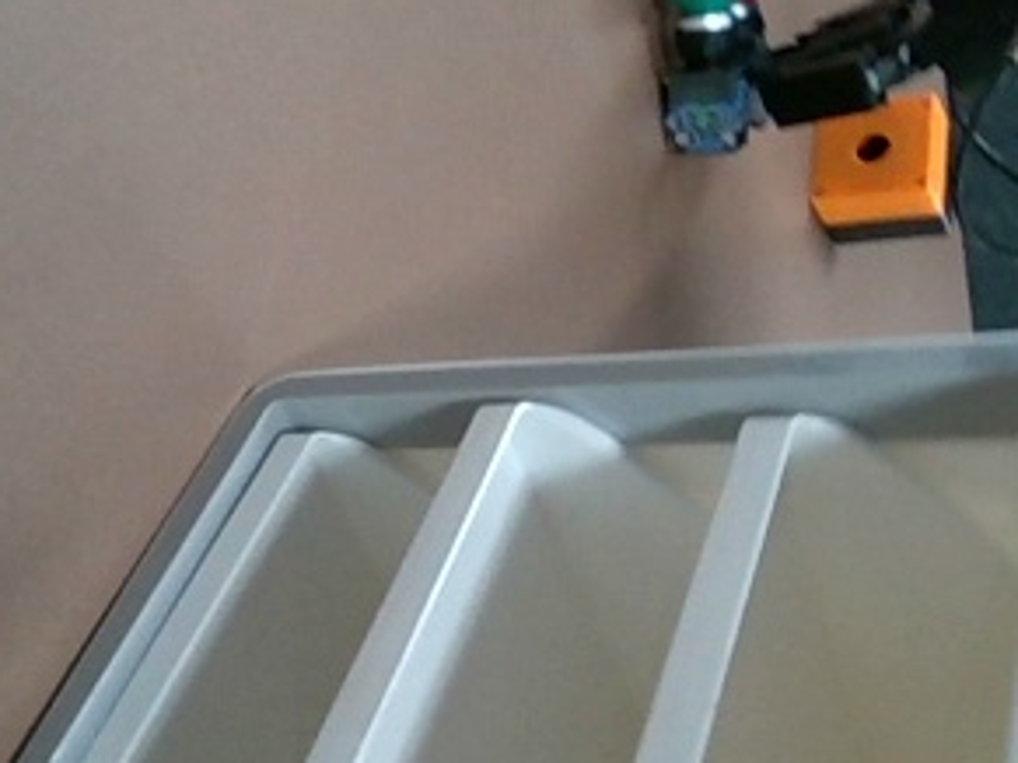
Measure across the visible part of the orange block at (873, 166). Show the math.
Actual span ≈ 8.5 cm
Endpoints: (813, 166), (949, 166)
Span in pixels = 949 - 813 = 136 px
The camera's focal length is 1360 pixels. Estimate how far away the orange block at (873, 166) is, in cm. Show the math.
Distance = focal length · actual span / span in pixels = 1360 · 8.5 / 136 = 85.0 cm
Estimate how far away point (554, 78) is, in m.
0.571
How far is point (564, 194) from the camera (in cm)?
57.8
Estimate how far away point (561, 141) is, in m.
0.576
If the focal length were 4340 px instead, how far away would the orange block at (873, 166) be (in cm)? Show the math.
Distance = focal length · actual span / span in pixels = 4340 · 8.5 / 136 = 271.2 cm
